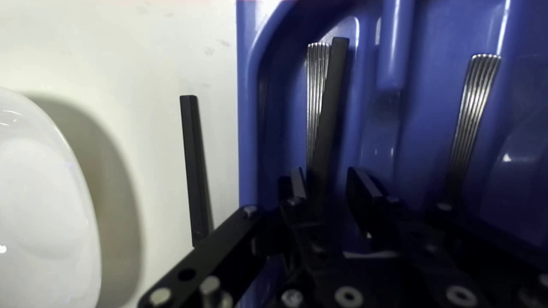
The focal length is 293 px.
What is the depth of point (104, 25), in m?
0.214
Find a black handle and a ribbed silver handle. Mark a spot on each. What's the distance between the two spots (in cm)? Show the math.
Black handle: pixel (335, 81), depth ~ 16.4 cm
Ribbed silver handle: pixel (317, 77), depth ~ 17.0 cm
Gap in the image plane ~ 1.0 cm
Depth gap = 17.0 - 16.4 = 0.6 cm
Total distance = sqrt(gap in the image plane**2 + depth gap**2) = sqrt(1.0**2 + 0.6**2) = 1.2 cm
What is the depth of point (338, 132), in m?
0.175
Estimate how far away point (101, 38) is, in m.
0.217
